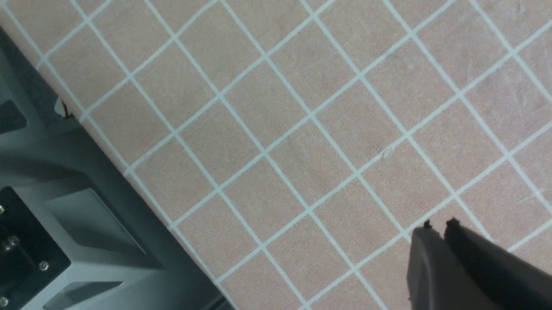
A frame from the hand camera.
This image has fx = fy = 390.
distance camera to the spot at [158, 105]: 10.8 inches
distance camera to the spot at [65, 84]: 11.0 inches
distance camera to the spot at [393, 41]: 10.0 inches
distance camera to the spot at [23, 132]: 19.1 inches
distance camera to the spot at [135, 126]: 10.9 inches
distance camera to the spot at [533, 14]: 9.6 inches
